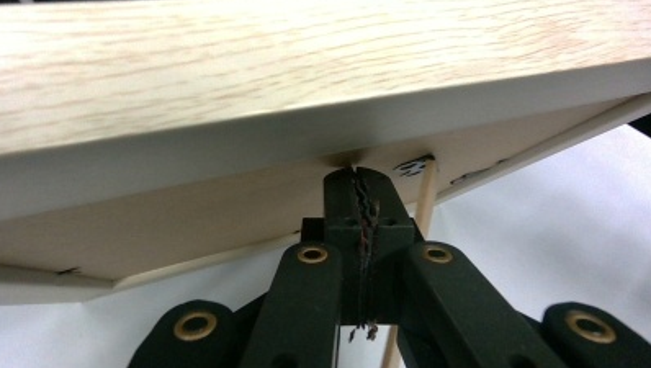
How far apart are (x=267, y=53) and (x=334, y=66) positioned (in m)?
0.01

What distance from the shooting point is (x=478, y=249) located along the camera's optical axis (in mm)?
261

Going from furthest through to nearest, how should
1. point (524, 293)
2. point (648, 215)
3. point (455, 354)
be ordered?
point (648, 215)
point (524, 293)
point (455, 354)

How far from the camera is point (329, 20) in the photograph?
7.7cm

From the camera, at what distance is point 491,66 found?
0.08 metres

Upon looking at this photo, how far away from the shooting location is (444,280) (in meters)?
0.07

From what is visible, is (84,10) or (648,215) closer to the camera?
(84,10)

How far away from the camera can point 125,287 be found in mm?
201

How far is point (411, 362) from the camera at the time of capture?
0.07 meters

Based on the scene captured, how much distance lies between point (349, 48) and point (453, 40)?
2.6 centimetres

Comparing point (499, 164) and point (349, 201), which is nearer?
point (349, 201)

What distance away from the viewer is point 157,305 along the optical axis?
20.3 cm

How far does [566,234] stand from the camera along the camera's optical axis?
28.2 cm

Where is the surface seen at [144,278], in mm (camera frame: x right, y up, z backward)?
(-106, -56, -205)

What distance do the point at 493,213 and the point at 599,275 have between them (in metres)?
0.09

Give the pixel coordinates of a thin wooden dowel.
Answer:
[424, 203]

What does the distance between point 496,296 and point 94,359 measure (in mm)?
207

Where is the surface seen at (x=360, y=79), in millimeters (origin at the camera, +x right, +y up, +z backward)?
(7, 22, -73)

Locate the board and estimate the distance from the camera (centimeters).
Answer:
(301, 64), 7.1 centimeters
